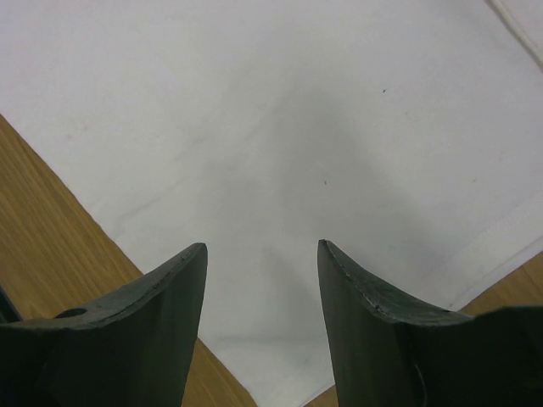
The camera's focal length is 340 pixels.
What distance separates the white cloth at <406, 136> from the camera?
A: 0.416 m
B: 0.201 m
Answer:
B
